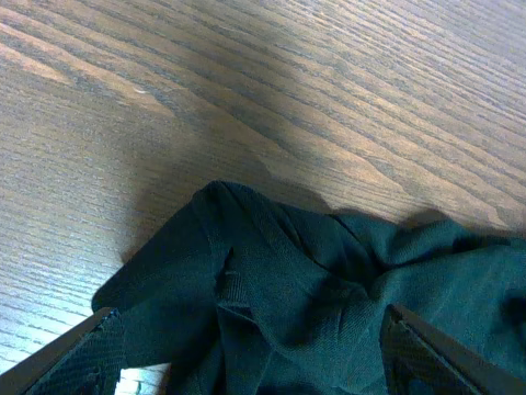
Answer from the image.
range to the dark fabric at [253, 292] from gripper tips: 10 cm
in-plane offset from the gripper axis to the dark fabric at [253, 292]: right by 1 cm, down by 6 cm
